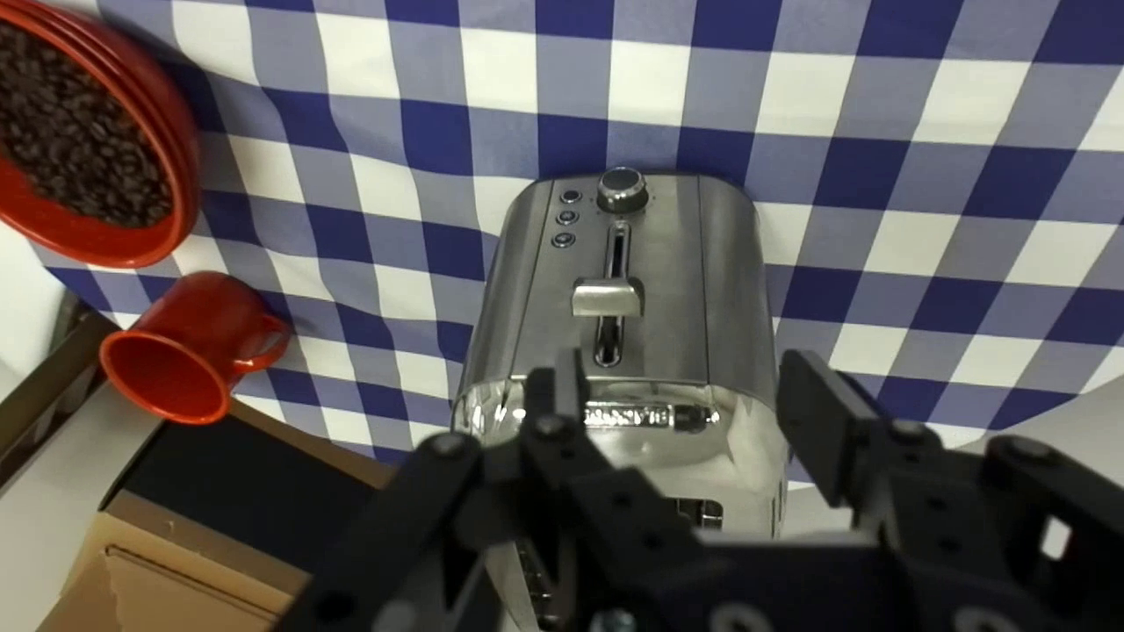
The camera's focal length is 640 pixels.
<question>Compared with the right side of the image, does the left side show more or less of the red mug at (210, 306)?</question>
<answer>more</answer>
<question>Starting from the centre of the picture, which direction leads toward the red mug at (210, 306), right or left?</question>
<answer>left</answer>
